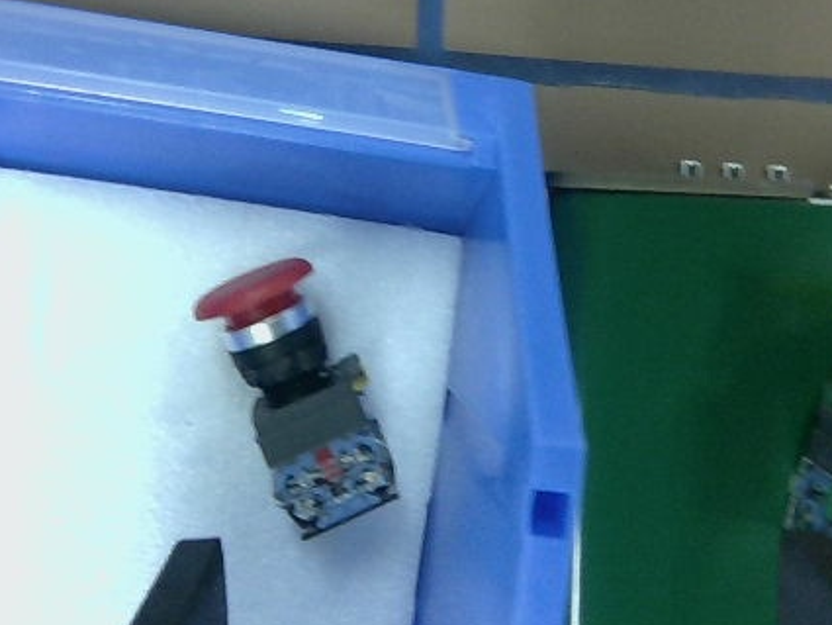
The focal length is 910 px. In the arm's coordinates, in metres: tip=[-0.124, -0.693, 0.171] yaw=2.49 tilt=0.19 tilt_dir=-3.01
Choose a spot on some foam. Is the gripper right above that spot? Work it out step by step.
Foam: at (77, 426)
Where the gripper would land: (410, 419)
Error right in the image ≈ -0.105 m
Error up in the image ≈ 0.002 m
Image right, in the arm's axes = (cos(yaw), sin(yaw)) = (cos(2.49), sin(2.49)) = (-0.795, 0.606)
Image up, in the arm's axes = (-sin(yaw), cos(yaw)) = (-0.606, -0.795)
Move = error right × image right + error up × image up = -0.105 × (-0.795, 0.606) + 0.002 × (-0.606, -0.795) = (0.082, -0.065) m
Target = tip + move = (-0.124, -0.693) + (0.082, -0.065) = (-0.042, -0.758) m
Length of the move = √(0.082² + (-0.065)²) = 0.105 m
Lined up (within 0.02 m)? 0.105 ≥ 0.02, so no
